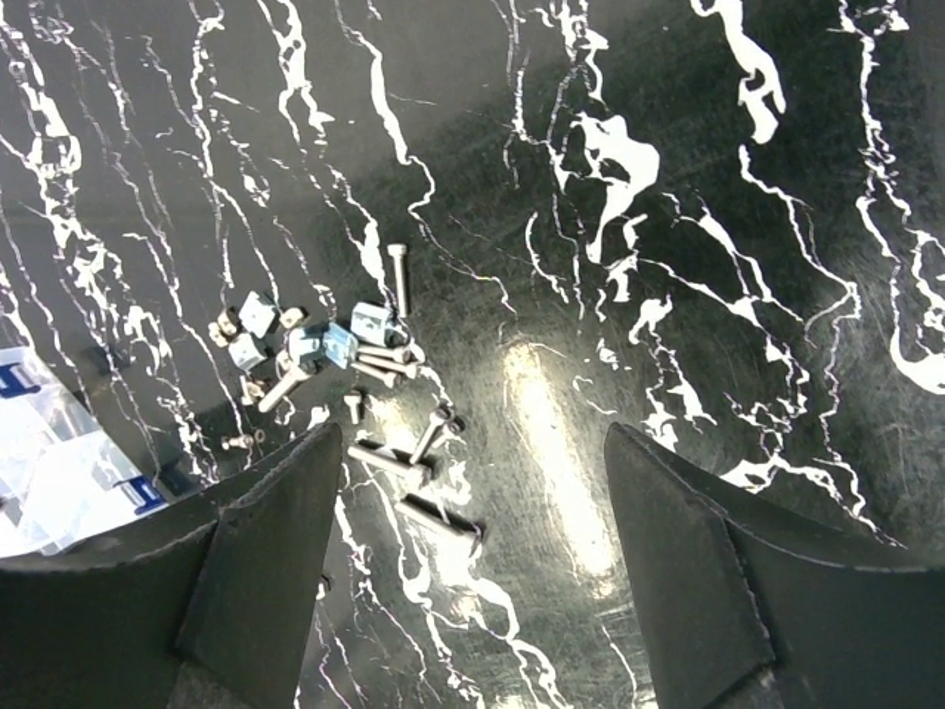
Exercise: find the lateral displacement from the fingertips to the screw @ [399, 250]. [cm] left by 3.5
What is the remaining forward travel for the fingers to reach the screw @ [399, 250]? [cm] 13.5
